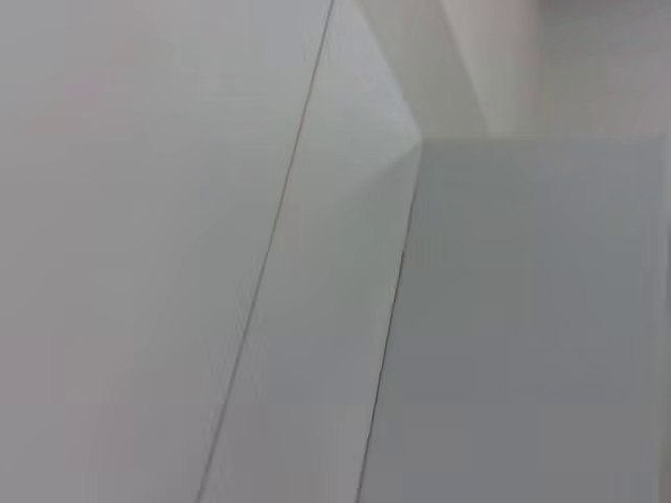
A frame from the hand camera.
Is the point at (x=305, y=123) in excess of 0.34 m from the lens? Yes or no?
yes
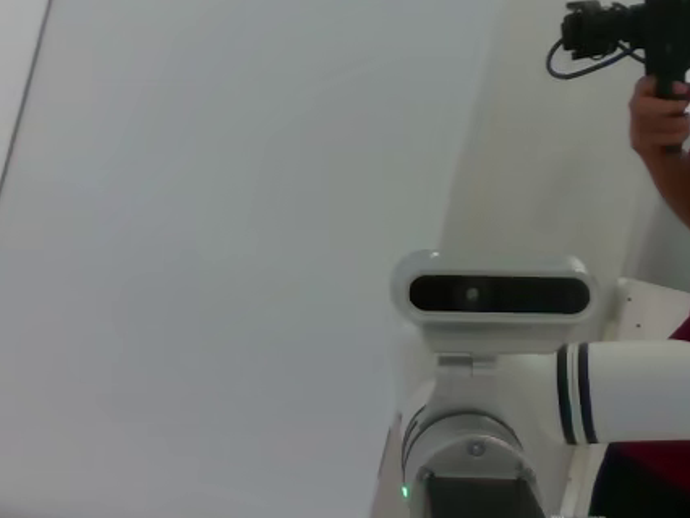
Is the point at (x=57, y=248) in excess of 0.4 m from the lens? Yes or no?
yes
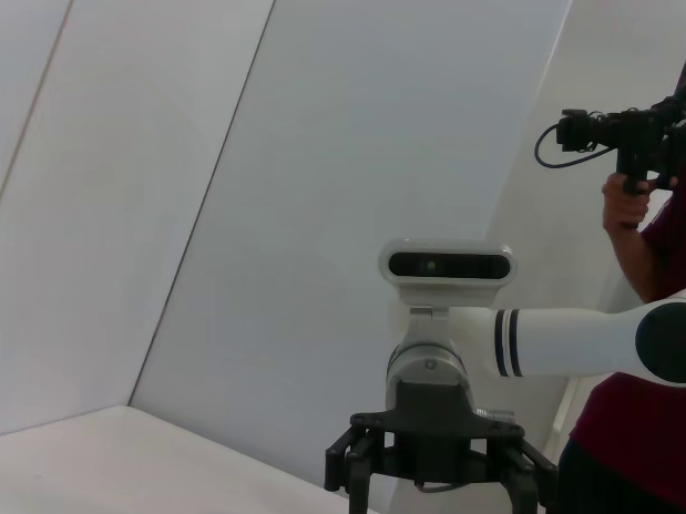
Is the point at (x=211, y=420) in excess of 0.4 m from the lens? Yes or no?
yes
